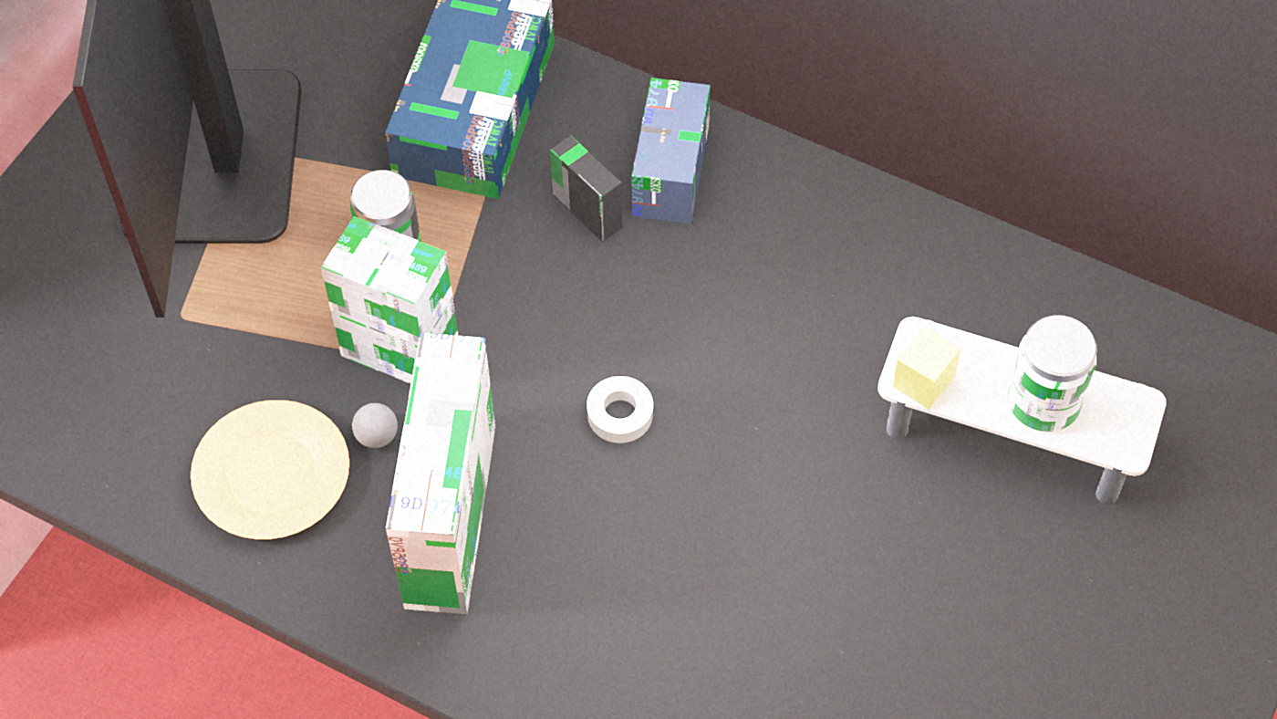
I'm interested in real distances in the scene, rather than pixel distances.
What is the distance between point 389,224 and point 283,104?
0.860 feet

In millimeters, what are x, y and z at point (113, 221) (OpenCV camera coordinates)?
(-537, -141, 2222)

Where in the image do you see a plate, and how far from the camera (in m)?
[270,469], 2.067 m

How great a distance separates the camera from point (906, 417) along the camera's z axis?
205.1 cm

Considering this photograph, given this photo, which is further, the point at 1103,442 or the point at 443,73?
the point at 443,73

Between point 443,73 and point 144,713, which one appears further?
point 144,713

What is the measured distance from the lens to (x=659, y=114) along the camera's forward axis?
219.9 centimetres

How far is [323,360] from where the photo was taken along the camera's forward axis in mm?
2134

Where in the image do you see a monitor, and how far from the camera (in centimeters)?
(150, 124), 195.5 centimeters

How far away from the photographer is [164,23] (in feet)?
6.611

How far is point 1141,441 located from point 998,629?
0.219m

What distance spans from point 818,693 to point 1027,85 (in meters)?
0.730

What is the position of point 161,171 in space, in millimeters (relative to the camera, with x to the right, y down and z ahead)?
(-439, -173, 2002)

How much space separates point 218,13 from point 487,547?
0.720 meters

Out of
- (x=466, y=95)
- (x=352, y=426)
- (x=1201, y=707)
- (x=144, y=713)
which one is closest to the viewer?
(x=1201, y=707)

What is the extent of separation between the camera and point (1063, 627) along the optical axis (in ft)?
6.505

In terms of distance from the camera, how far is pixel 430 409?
6.285ft

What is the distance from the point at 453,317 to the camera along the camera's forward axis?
2102 mm

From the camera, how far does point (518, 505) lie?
205.0 centimetres
